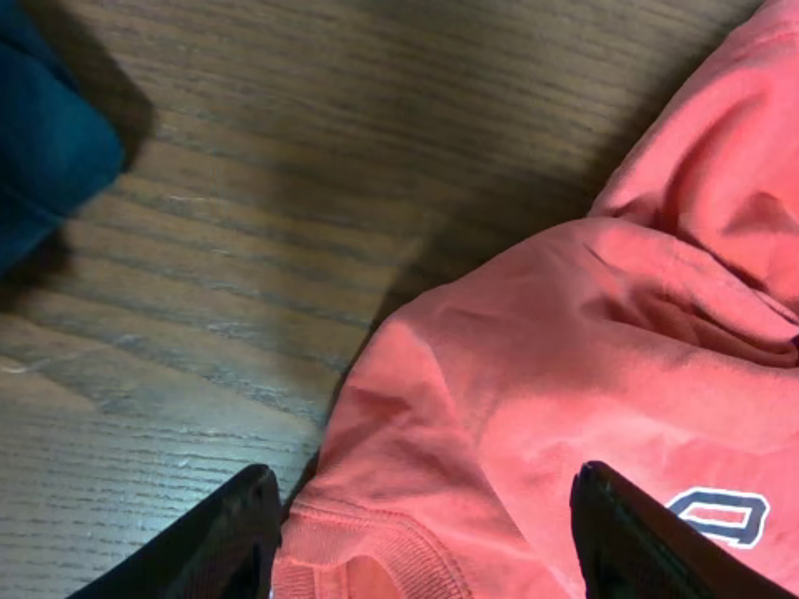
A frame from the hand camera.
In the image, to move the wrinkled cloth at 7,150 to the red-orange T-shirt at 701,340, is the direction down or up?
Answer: down
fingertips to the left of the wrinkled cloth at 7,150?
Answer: nope
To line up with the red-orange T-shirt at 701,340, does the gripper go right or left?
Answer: right
